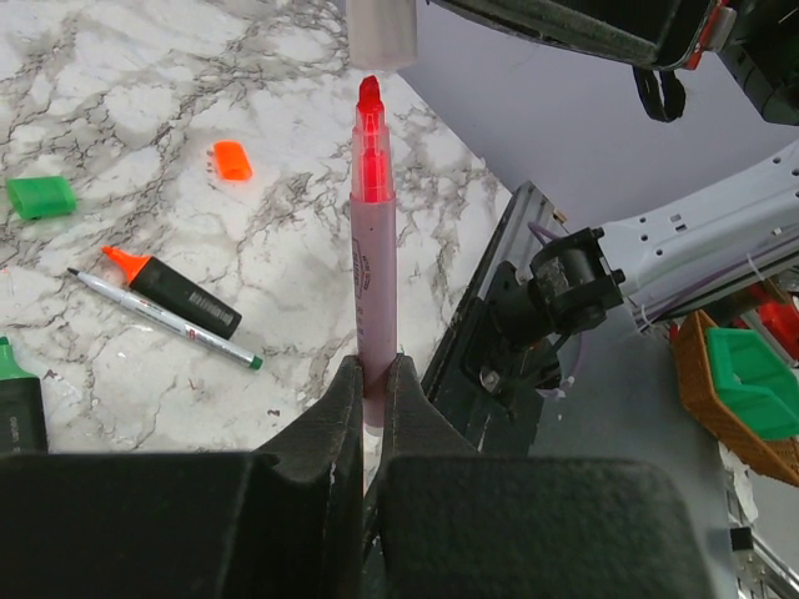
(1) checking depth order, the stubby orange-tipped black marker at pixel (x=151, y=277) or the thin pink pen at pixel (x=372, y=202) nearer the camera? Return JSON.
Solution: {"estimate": "thin pink pen"}
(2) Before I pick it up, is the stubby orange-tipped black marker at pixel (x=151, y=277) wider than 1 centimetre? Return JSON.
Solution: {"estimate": true}
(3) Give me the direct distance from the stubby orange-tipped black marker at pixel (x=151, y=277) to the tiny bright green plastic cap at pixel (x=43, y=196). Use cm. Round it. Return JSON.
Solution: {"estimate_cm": 8}
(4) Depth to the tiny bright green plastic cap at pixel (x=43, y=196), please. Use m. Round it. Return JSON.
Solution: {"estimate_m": 0.31}
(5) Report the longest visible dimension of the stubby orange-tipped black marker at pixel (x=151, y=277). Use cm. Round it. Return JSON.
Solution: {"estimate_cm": 10}
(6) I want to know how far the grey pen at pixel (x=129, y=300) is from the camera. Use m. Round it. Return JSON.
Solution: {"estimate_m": 0.32}
